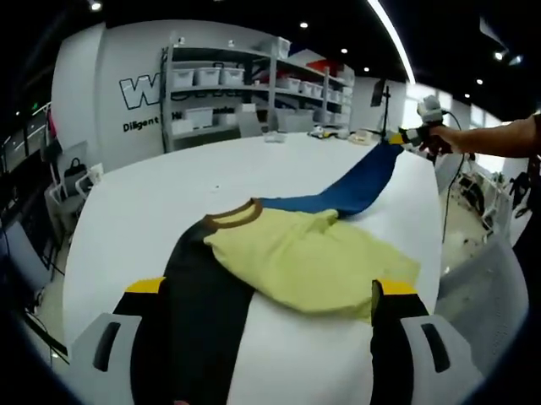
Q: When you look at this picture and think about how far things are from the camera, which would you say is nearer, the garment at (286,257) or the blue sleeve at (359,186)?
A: the garment
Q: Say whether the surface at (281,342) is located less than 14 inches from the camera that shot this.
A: yep
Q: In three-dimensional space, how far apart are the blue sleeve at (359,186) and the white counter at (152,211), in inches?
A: approximately 21.1 inches
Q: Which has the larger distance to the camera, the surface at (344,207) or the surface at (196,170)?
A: the surface at (196,170)
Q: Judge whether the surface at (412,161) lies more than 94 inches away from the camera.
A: nope
